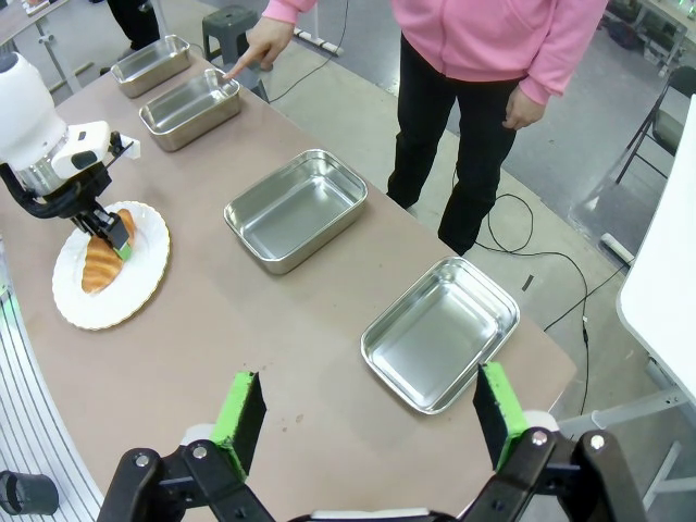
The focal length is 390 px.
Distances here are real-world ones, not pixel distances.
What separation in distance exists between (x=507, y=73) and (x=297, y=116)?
152.3 cm

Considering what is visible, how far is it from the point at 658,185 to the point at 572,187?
0.762 m

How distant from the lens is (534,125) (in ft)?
6.703

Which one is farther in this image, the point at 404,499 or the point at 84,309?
the point at 84,309

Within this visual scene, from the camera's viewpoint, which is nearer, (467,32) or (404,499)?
(404,499)

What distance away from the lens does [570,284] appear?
1.554 metres

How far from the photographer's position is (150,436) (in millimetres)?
429

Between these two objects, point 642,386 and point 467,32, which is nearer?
point 467,32

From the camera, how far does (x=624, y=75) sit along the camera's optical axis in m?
2.493

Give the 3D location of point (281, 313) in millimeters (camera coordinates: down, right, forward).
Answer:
(60, -90, 513)

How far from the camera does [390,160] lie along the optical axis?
1879 millimetres

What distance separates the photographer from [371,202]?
597 millimetres

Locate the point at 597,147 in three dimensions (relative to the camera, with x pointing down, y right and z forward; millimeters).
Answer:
(-749, 1533, 1995)

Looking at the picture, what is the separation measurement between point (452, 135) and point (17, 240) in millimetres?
1970

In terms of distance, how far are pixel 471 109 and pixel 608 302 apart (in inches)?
46.87

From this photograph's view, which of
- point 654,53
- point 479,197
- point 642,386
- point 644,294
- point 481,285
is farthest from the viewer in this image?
point 654,53

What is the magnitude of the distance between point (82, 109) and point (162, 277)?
0.588 metres

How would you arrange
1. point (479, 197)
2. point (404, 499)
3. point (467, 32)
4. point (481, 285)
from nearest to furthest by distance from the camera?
1. point (404, 499)
2. point (481, 285)
3. point (467, 32)
4. point (479, 197)

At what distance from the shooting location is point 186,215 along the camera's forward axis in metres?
0.588

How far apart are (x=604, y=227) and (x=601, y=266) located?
249mm

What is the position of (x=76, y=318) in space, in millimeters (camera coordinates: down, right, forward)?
(74, -409, 487)

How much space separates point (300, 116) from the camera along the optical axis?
2048mm

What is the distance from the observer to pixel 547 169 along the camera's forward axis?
1.881 meters
